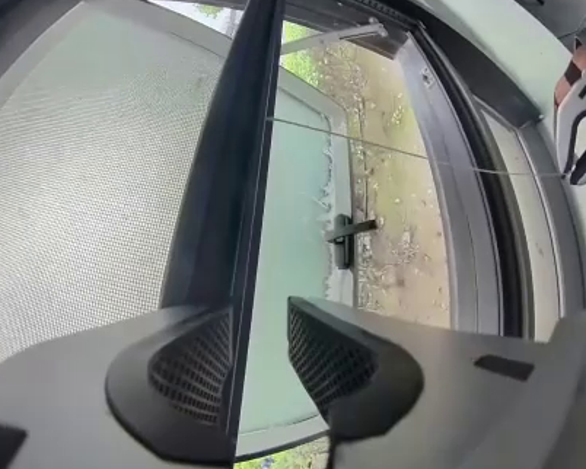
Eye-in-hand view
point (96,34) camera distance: 217 millimeters
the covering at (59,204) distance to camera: 199 millimeters
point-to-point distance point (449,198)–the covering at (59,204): 588 millimeters
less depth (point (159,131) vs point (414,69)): Point (159,131)
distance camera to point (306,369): 112 millimeters
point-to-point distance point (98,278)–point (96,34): 479 millimeters
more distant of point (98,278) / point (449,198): Point (449,198)
